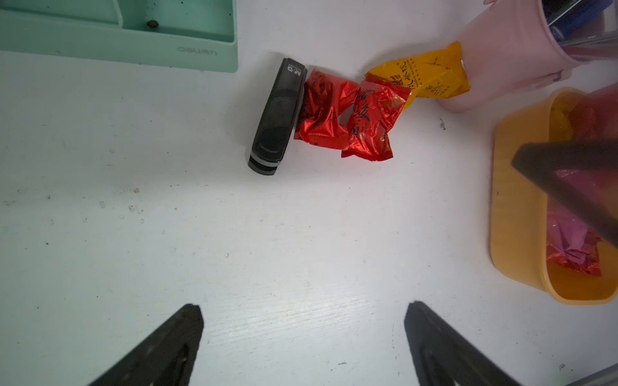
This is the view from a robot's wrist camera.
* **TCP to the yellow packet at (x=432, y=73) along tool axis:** 20.1 cm
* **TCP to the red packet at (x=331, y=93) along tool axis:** 16.1 cm
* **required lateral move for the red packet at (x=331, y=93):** right
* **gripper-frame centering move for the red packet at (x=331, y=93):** right 2.4 cm, then up 7.2 cm
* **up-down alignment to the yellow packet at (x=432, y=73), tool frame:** up 8.9 cm
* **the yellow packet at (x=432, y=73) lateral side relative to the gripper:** right
